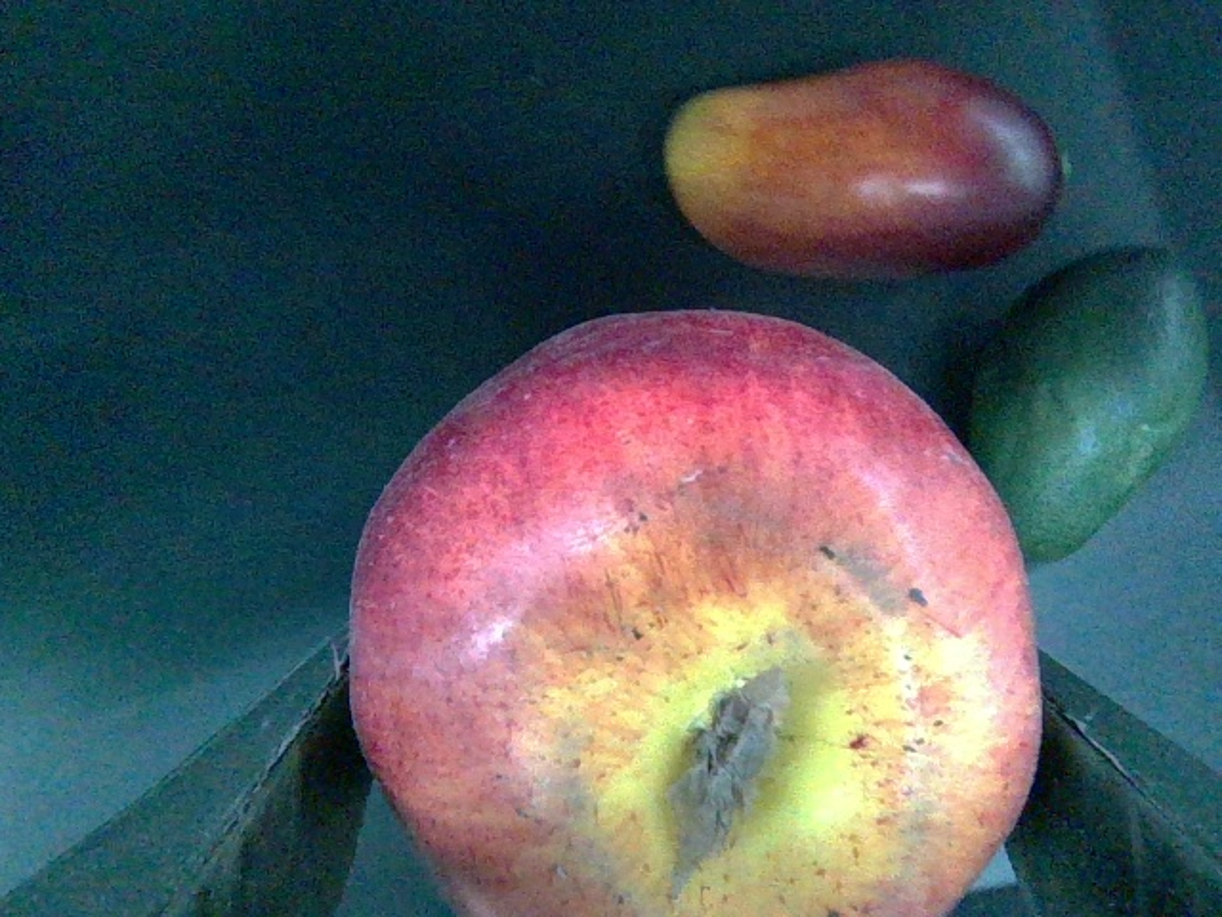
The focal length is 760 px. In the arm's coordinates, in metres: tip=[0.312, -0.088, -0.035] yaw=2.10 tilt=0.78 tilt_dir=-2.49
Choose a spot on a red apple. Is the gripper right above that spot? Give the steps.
Red apple: pixel (699, 629)
Where the gripper would land: (671, 638)
Error right in the image: about 0.004 m
Error up in the image: about 0.000 m
Image right, in the arm's axes = (cos(yaw), sin(yaw)) = (cos(2.10), sin(2.10)) = (-0.505, 0.863)
Image up, in the arm's axes = (-sin(yaw), cos(yaw)) = (-0.863, -0.505)
Move = error right * image right + error up * image up = 0.004 * (-0.505, 0.863) + 0.000 * (-0.863, -0.505) = (-0.002, 0.003) m
Target = tip + move = (0.312, -0.088) + (-0.002, 0.003) = (0.310, -0.085) m
Length of the move = sqrt((-0.002)^2 + 0.003^2) = 0.004 m
Lined up (within 0.02 m)? 0.004 < 0.02, so yes
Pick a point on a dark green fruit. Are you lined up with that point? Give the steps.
Dark green fruit: pixel (1089, 390)
Where the gripper would land: (671, 638)
Error right in the image: about 0.114 m
Error up in the image: about 0.072 m
Image right, in the arm's axes = (cos(yaw), sin(yaw)) = (cos(2.10), sin(2.10)) = (-0.505, 0.863)
Image up, in the arm's axes = (-sin(yaw), cos(yaw)) = (-0.863, -0.505)
Move = error right * image right + error up * image up = 0.114 * (-0.505, 0.863) + 0.072 * (-0.863, -0.505) = (-0.120, 0.062) m
Target = tip + move = (0.312, -0.088) + (-0.120, 0.062) = (0.192, -0.026) m
Length of the move = sqrt((-0.120)^2 + 0.062^2) = 0.135 m
Lined up (within 0.02 m)? 0.135 >= 0.02, so no
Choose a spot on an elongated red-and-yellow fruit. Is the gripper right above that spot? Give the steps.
Elongated red-and-yellow fruit: pixel (869, 167)
Where the gripper would land: (671, 638)
Error right in the image: about 0.055 m
Error up in the image: about 0.137 m
Image right, in the arm's axes = (cos(yaw), sin(yaw)) = (cos(2.10), sin(2.10)) = (-0.505, 0.863)
Image up, in the arm's axes = (-sin(yaw), cos(yaw)) = (-0.863, -0.505)
Move = error right * image right + error up * image up = 0.055 * (-0.505, 0.863) + 0.137 * (-0.863, -0.505) = (-0.146, -0.022) m
Target = tip + move = (0.312, -0.088) + (-0.146, -0.022) = (0.166, -0.110) m
Length of the move = sqrt((-0.146)^2 + (-0.022)^2) = 0.148 m
Lined up (within 0.02 m)? 0.148 >= 0.02, so no
